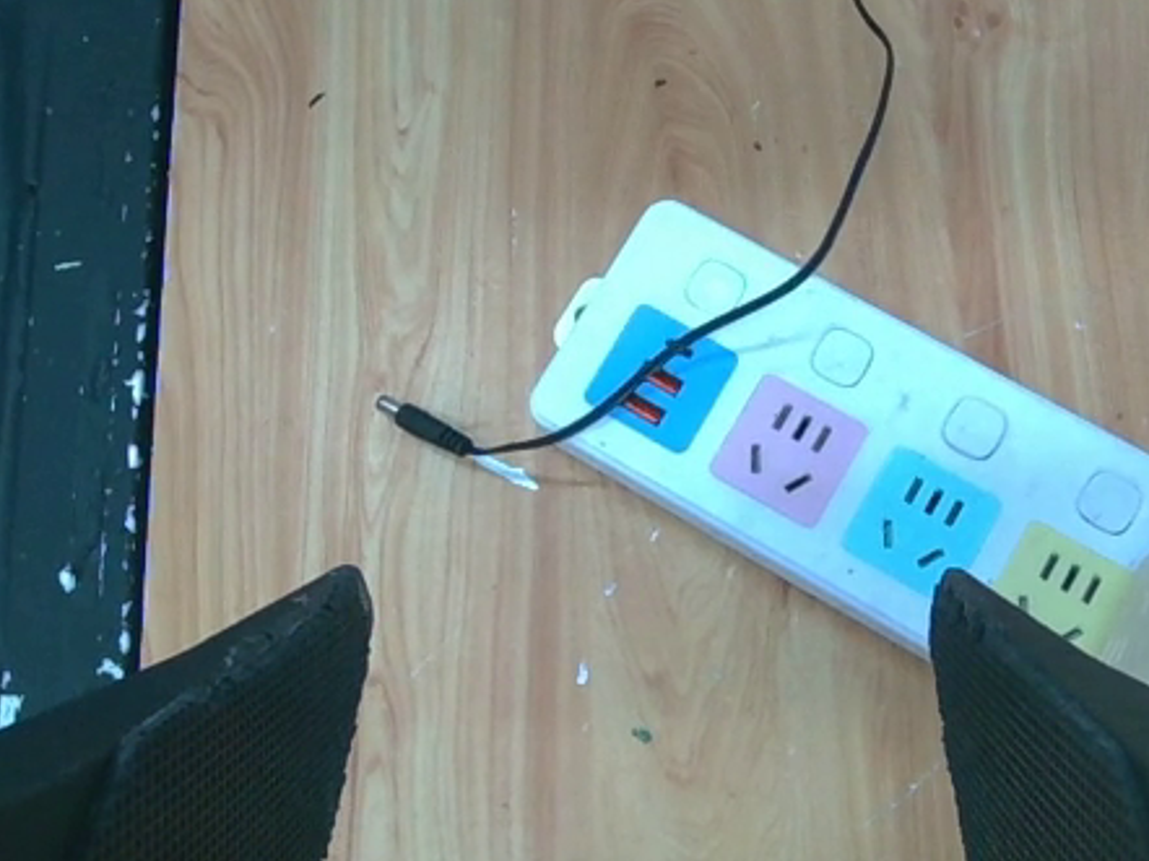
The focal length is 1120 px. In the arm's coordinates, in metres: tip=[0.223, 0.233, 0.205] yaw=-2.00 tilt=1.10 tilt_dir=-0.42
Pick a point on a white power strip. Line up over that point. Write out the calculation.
White power strip: pixel (926, 422)
Going straight down, the gripper lands at: (681, 661)
Offset right in the picture ≈ 0.068 m
Offset up in the picture ≈ 0.064 m
Picture right, in the arm's axes = (cos(yaw), sin(yaw)) = (cos(-2.00), sin(-2.00)) = (-0.416, -0.909)
Picture up, in the arm's axes = (-sin(yaw), cos(yaw)) = (0.909, -0.416)
Move = offset right · picture right + offset up · picture up = 0.068 · (-0.416, -0.909) + 0.064 · (0.909, -0.416) = (0.030, -0.088) m
Goal = tip + move = (0.223, 0.233) + (0.030, -0.088) = (0.253, 0.145) m
Distance to move = √(0.030² + (-0.088)²) = 0.093 m
Lined up before moving (within 0.02 m)? 0.093 ≥ 0.02, so no
